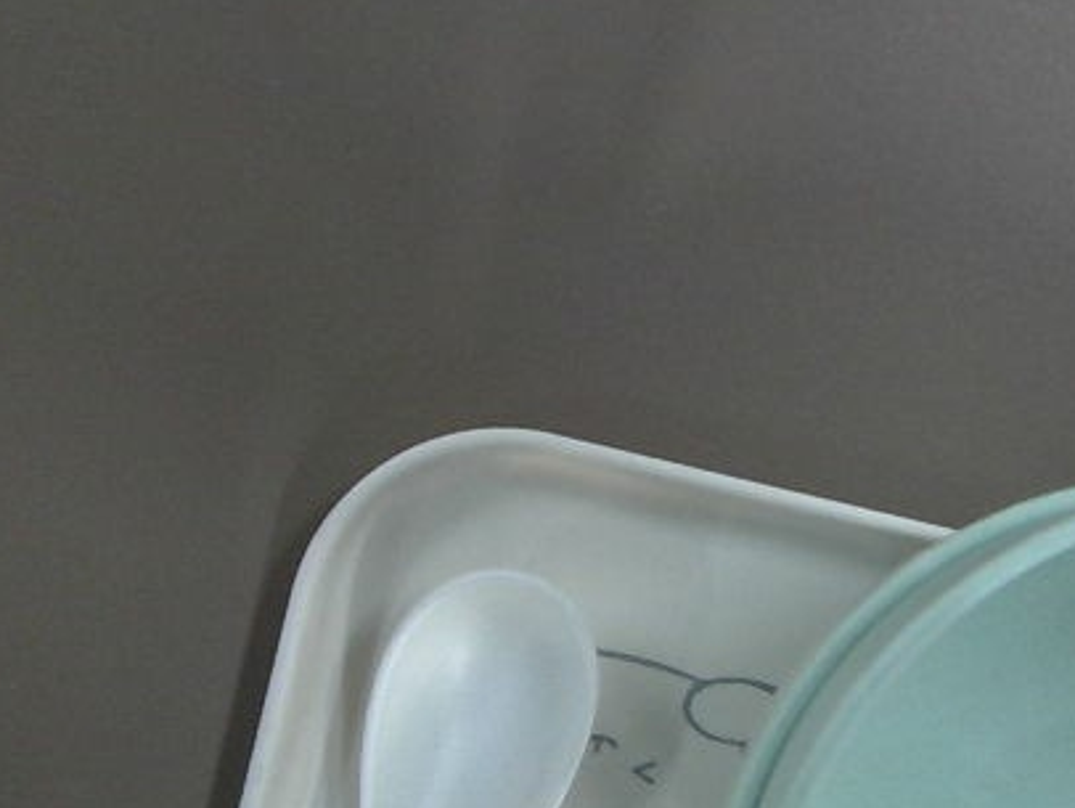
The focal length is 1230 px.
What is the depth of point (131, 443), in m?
0.209
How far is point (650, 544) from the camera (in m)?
0.217
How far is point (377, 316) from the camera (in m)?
0.213
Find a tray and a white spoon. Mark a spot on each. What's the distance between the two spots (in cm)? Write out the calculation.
Tray: pixel (329, 639), depth ≈ 20.9 cm
White spoon: pixel (475, 777), depth ≈ 20.3 cm
Offset in the image plane ≈ 3.3 cm
Depth offset = 20.9 - 20.3 = 0.6 cm
Straight-line distance = √(offset in the image plane² + depth offset²) = √(3.3² + 0.6²) = 3.4 cm
